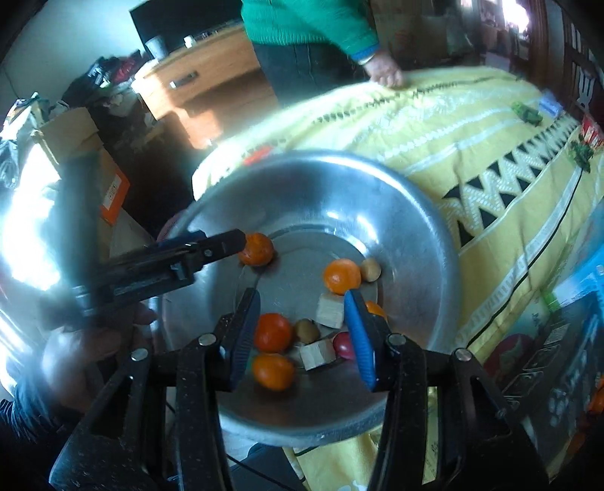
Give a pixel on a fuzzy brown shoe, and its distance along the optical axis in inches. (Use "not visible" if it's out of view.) not visible
At which pixel can you see a red fruit, and how far away, in inches? (Use "not visible" if it's out of view.) (x=344, y=344), 7.5 in
The small brown fruit near (x=307, y=331) — depth? (Use "not visible" if it's out of view.) 8.1 in.
